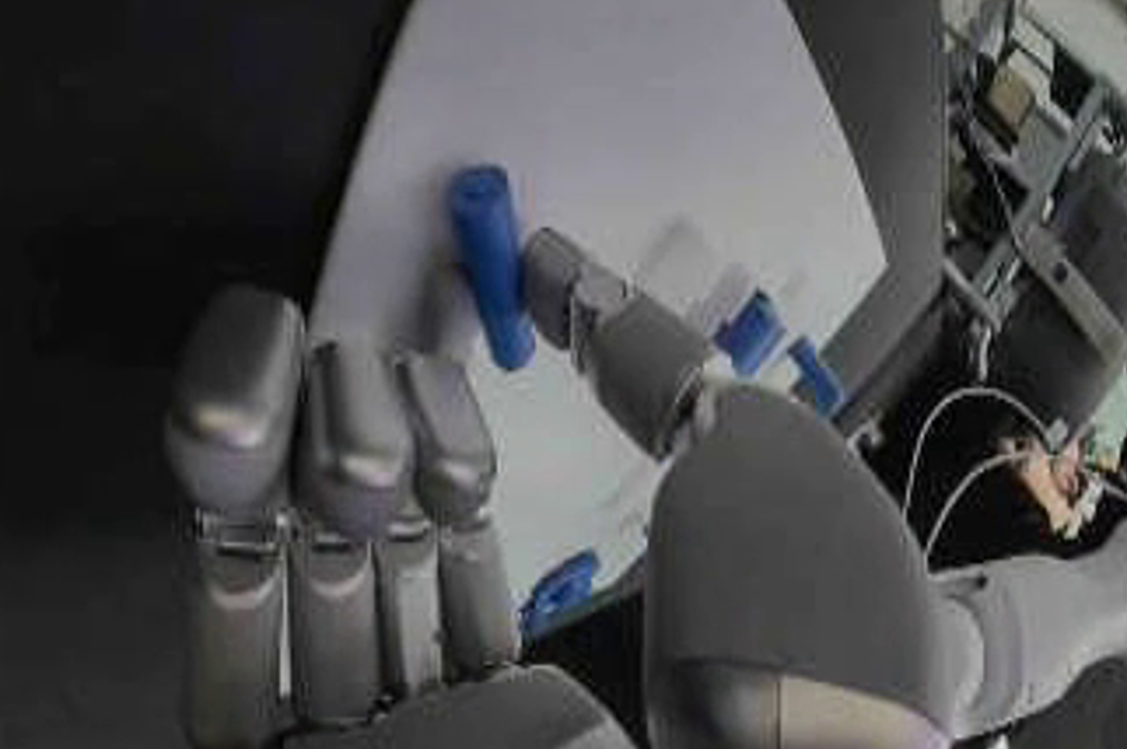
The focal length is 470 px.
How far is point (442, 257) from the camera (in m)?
0.123
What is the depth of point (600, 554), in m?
0.390
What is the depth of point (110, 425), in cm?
10.4
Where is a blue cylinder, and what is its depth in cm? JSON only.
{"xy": [481, 201], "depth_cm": 10.4}
